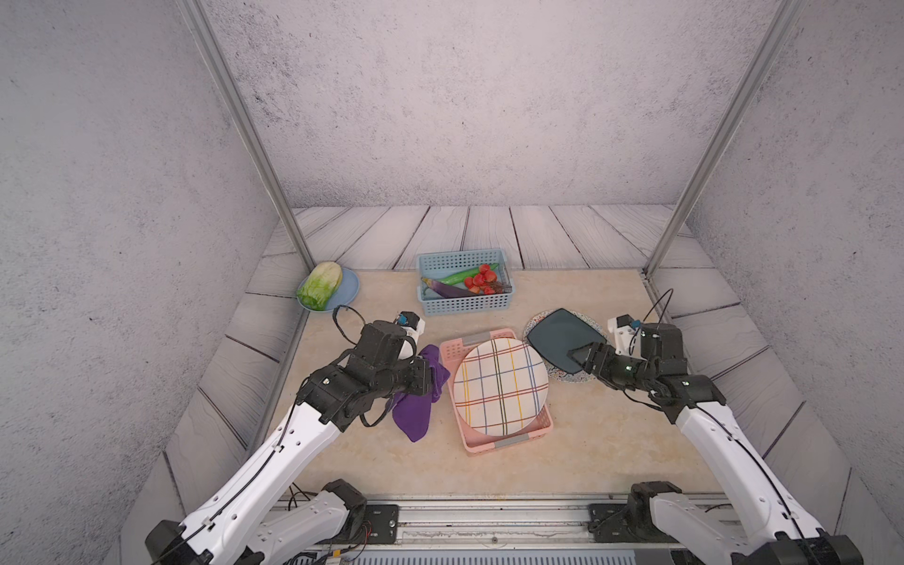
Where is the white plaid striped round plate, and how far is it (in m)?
(501, 387), 0.905 m
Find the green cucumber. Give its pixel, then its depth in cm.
(454, 279), 118.4 cm
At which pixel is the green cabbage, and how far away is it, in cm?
(327, 276), 114.9 cm
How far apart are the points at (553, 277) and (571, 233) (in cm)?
16.1
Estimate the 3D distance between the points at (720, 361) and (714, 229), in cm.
35.5
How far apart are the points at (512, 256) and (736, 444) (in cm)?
84.7
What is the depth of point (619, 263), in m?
1.266
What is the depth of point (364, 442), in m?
0.866
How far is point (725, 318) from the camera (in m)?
0.919
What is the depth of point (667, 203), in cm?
107.7
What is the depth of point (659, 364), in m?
0.597
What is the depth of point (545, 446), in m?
0.860
